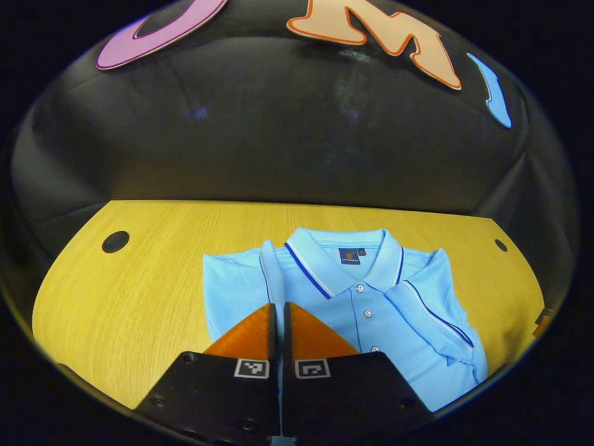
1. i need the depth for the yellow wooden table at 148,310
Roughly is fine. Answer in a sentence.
The yellow wooden table at 148,310 has a depth from the camera of 14 cm.
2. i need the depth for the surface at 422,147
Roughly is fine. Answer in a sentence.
The surface at 422,147 has a depth from the camera of 26 cm.
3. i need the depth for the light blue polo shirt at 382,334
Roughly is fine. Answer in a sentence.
The light blue polo shirt at 382,334 has a depth from the camera of 15 cm.
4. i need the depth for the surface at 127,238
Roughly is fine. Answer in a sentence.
The surface at 127,238 has a depth from the camera of 21 cm.
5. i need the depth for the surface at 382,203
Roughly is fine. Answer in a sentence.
The surface at 382,203 has a depth from the camera of 34 cm.
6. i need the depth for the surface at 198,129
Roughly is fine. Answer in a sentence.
The surface at 198,129 has a depth from the camera of 21 cm.
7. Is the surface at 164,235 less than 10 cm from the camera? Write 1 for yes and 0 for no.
0
